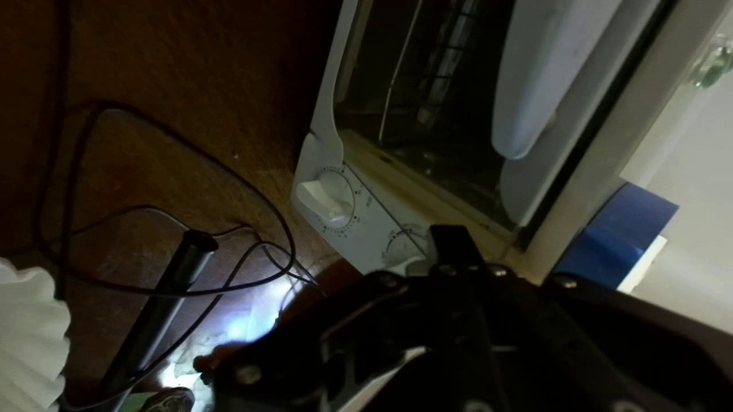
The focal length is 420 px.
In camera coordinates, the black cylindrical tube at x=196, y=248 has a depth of 23.8 cm.
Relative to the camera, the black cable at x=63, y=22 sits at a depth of 18.3 cm.
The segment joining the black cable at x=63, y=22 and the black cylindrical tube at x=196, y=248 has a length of 12.2 cm.
